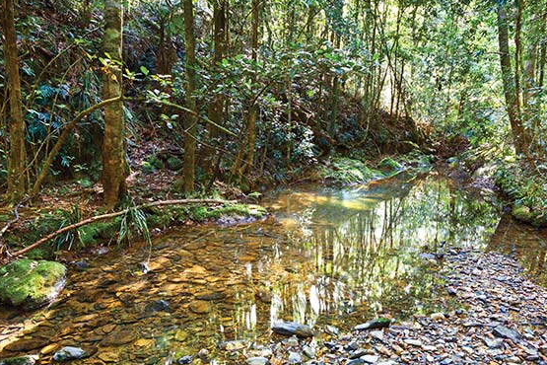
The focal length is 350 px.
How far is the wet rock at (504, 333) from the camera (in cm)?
370.6
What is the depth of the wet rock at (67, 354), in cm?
352.7
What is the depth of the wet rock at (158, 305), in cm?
452.7
